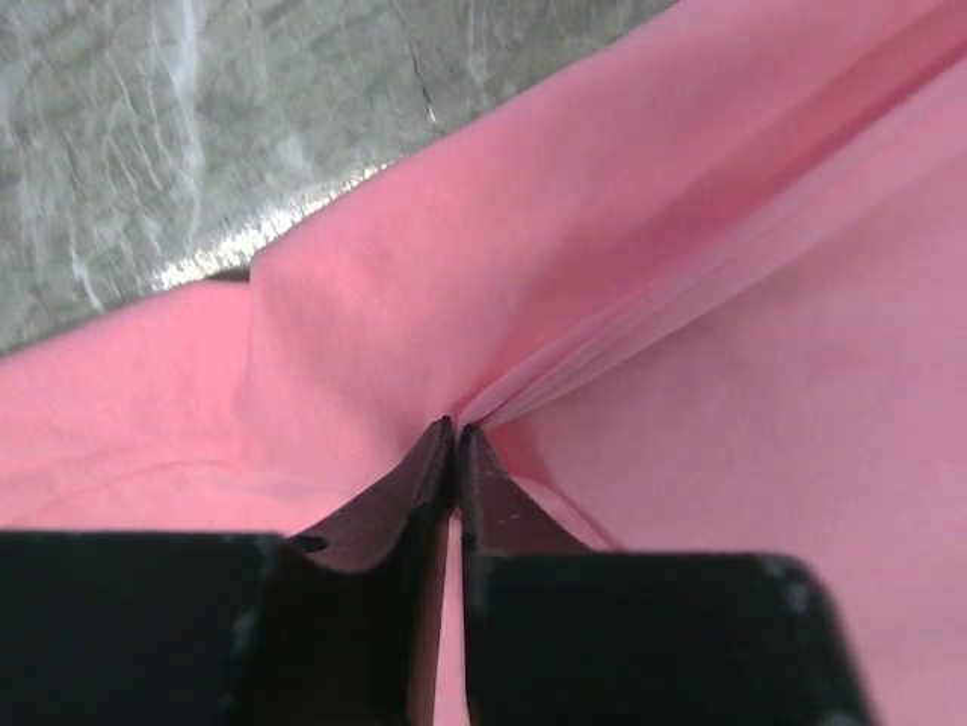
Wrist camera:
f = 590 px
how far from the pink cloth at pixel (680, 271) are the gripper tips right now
3.0 inches
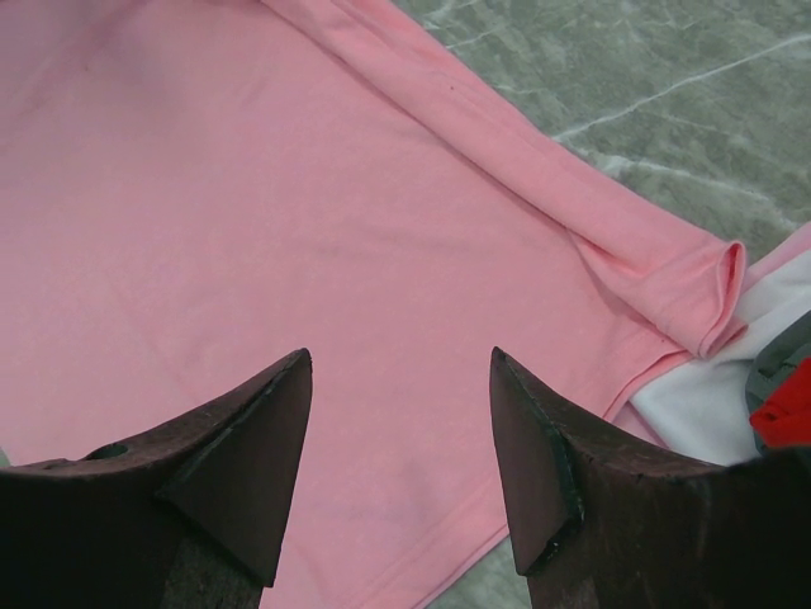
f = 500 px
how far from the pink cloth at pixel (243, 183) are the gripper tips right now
8.1 inches
